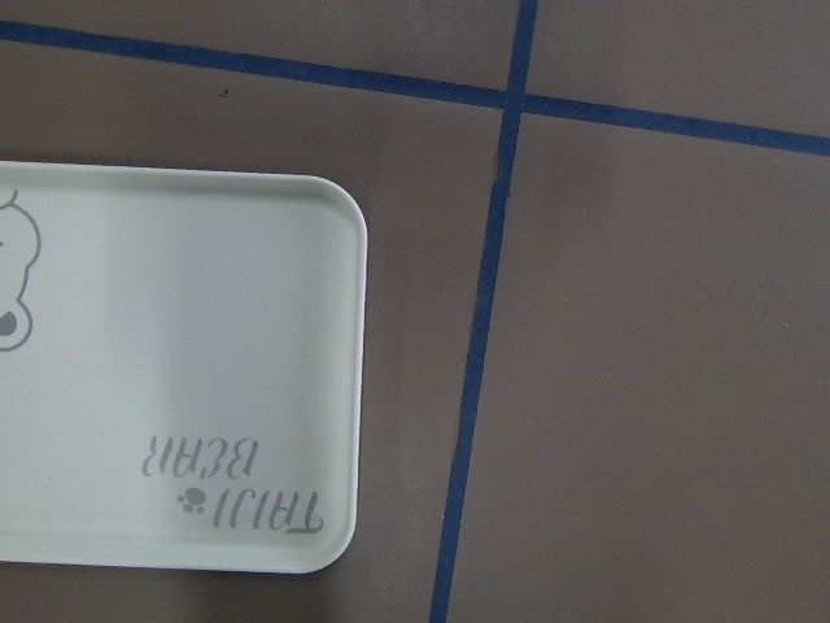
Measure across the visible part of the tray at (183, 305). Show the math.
Physical size ≈ 22.6 cm
Opposite edges: (169, 566), (184, 172)
Apparent size = sqrt((184 - 169)^2 + (566 - 172)^2) = 394 px
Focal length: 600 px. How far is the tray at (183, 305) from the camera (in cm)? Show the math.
Depth = focal length * physical size / apparent size = 600 * 22.6 / 394 = 34.4 cm
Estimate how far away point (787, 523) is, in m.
0.360
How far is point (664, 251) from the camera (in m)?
0.344
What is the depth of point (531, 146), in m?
0.337
